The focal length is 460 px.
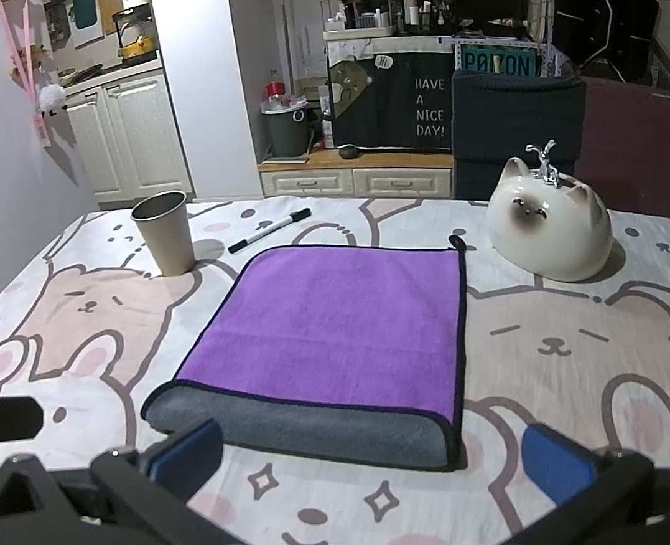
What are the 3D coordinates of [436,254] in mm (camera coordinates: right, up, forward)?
(132, 25, 595)

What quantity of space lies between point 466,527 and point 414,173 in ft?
6.669

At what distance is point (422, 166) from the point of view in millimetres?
2160

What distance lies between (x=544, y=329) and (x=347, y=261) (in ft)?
0.868

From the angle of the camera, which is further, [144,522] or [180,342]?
[180,342]

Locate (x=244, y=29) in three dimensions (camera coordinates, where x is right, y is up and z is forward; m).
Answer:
(-0.469, 1.218, 2.061)

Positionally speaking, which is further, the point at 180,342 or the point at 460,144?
the point at 460,144

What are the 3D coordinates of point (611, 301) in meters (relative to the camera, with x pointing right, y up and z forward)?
(0.328, -0.029, 0.480)

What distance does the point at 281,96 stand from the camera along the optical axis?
91.19 inches

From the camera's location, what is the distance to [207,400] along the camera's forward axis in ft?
1.374

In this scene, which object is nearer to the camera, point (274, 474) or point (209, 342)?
point (274, 474)

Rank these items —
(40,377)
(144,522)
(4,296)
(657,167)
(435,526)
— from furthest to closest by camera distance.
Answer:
(657,167) → (4,296) → (40,377) → (435,526) → (144,522)

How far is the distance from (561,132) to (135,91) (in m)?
2.162

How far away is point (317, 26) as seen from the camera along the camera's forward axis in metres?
2.332

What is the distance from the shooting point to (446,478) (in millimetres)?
337

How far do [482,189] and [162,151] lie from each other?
191.5cm

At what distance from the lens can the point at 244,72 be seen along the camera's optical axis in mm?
2134

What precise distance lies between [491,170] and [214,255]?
0.897m

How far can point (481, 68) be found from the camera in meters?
1.860

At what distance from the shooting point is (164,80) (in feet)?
7.256

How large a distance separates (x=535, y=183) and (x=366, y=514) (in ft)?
1.394

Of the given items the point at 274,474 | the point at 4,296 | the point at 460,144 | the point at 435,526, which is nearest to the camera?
the point at 435,526

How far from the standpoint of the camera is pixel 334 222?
706 mm
